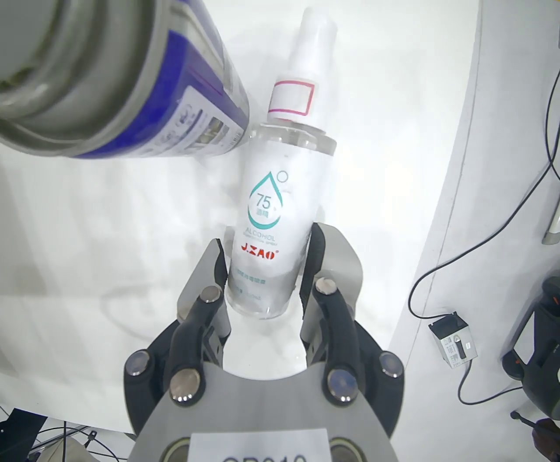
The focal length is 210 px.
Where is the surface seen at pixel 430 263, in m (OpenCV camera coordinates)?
(0.581, 0.119, 0.759)

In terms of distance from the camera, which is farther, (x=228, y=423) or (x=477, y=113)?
(x=477, y=113)

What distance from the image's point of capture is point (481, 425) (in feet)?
3.50

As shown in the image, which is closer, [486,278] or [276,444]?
[276,444]

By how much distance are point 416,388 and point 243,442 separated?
1.39 meters

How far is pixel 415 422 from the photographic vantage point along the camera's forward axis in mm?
1051

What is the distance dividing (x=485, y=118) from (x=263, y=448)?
3.201ft

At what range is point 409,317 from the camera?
85.6 centimetres

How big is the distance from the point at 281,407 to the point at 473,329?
1250mm

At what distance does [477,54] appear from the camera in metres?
0.56

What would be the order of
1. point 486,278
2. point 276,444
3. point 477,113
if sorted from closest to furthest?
point 276,444
point 477,113
point 486,278

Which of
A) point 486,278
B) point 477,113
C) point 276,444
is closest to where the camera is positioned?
point 276,444

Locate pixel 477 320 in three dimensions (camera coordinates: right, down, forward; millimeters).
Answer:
(883, 379, 850)

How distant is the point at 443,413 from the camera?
3.390ft

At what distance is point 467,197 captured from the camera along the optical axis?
2.242 ft

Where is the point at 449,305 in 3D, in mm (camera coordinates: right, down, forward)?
(719, 302, 827)

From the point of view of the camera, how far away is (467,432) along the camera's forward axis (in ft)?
3.52

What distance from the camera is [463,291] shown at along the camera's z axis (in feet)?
2.64

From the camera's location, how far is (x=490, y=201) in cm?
68.6

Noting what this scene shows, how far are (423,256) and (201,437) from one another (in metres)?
0.89

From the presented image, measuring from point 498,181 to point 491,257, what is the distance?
29.1cm

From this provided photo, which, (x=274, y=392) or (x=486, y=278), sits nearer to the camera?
(x=274, y=392)

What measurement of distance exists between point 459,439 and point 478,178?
4.910 feet
